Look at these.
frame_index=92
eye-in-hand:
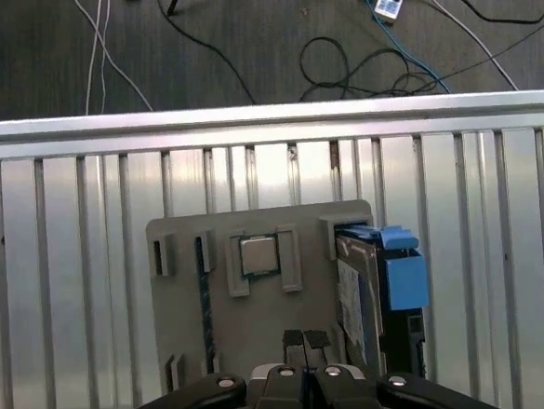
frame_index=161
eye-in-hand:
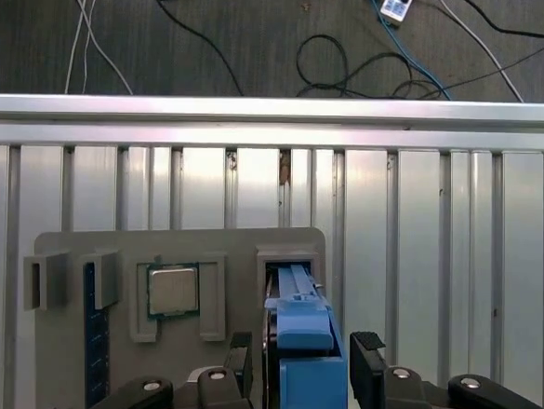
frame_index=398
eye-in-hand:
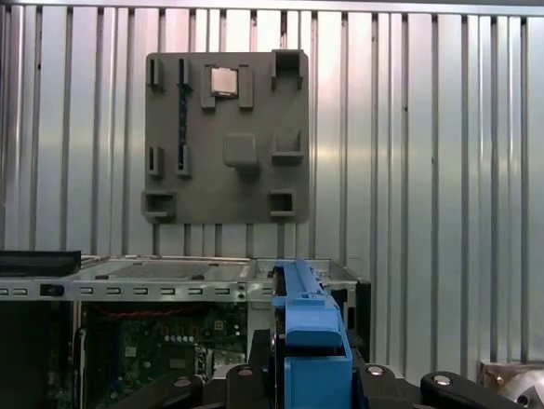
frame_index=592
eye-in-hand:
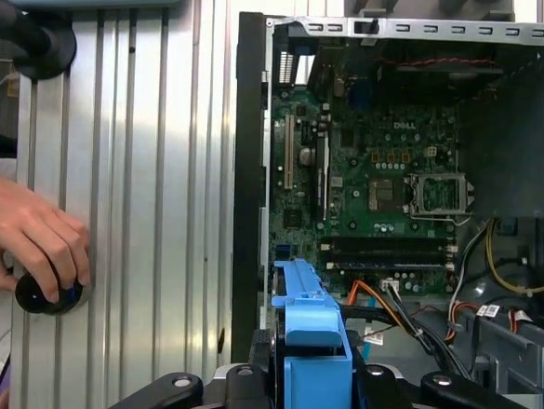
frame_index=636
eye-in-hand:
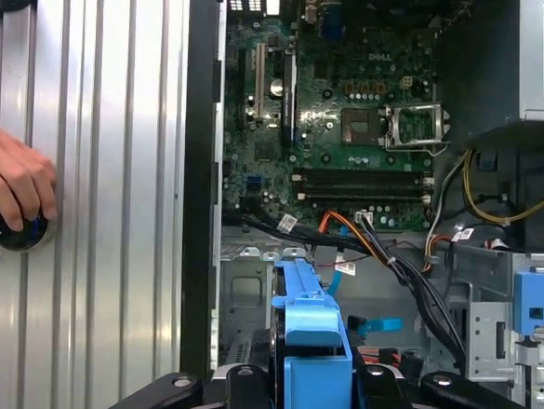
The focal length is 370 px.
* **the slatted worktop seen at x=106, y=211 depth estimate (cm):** 44.2
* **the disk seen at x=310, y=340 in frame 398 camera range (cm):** 12.1
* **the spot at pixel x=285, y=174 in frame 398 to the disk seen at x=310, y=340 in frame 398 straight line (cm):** 35.5
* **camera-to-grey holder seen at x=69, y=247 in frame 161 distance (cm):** 26.1
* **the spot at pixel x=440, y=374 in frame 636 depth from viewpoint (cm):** 11.1
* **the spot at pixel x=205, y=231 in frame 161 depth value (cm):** 26.3
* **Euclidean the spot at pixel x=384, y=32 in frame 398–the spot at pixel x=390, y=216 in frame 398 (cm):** 24.3
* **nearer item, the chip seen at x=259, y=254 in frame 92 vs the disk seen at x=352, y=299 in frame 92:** disk
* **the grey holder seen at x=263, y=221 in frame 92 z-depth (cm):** 33.7
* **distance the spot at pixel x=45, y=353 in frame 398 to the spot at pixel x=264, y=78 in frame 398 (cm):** 42.6
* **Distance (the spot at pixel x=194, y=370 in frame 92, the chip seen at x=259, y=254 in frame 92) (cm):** 12.1
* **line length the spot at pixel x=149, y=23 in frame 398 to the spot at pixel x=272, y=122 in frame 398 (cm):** 20.9
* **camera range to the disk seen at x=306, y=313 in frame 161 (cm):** 13.0
